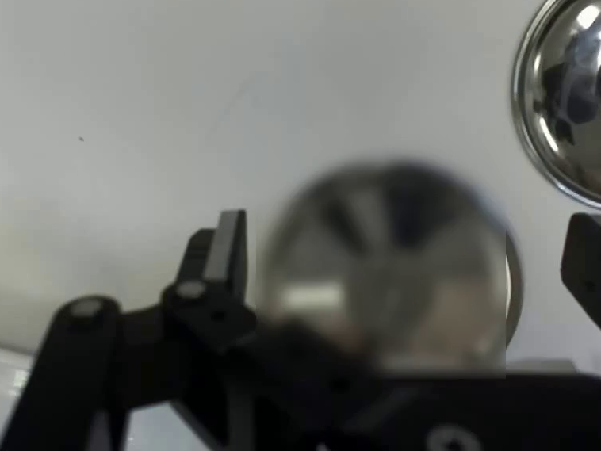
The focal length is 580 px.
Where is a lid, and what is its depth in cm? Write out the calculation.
Pixel: (386, 271)
Endpoints: (282, 219), (518, 310)
Apparent size = √((518 − 282)² + (310 − 219)²) = 253 px
True size ≈ 9.8 cm
Distance = focal length × true size / apparent size = 580 × 9.8 / 253 = 22.5 cm
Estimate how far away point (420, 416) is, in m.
0.075
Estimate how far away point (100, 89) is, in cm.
22.1
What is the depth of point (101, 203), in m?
0.228
